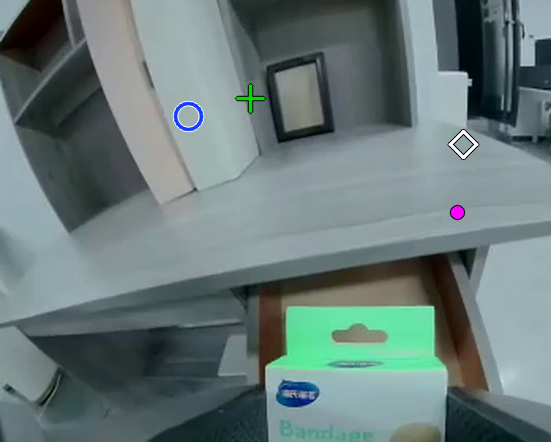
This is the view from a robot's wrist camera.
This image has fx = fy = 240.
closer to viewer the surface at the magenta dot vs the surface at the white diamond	the surface at the magenta dot
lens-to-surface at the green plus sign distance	425 millimetres
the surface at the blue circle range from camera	302 millimetres
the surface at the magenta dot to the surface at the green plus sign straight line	404 millimetres
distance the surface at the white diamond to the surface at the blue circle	324 millimetres
